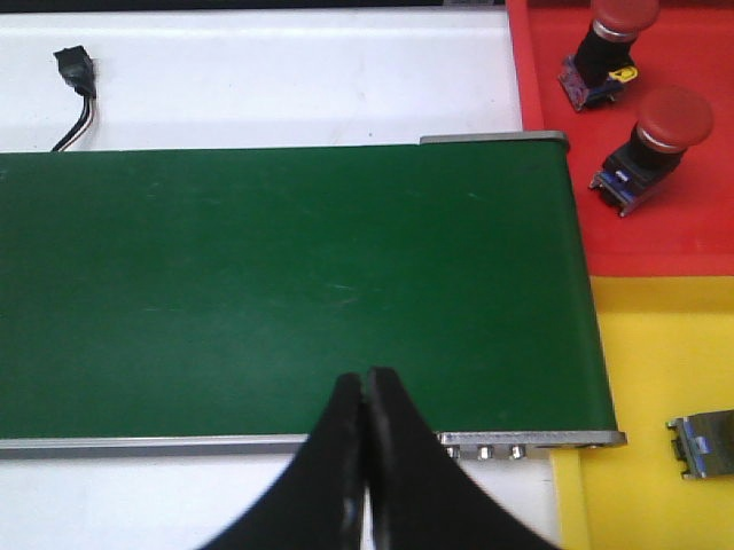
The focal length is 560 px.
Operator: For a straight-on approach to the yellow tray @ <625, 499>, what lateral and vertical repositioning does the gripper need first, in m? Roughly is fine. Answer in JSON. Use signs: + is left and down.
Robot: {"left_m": -0.13, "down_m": 0.15}
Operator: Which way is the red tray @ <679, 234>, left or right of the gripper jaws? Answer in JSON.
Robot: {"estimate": "right"}
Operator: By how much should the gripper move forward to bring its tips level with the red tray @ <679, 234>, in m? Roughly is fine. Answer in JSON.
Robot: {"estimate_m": 0.24}
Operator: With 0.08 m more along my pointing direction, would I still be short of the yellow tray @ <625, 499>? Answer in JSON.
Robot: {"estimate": true}
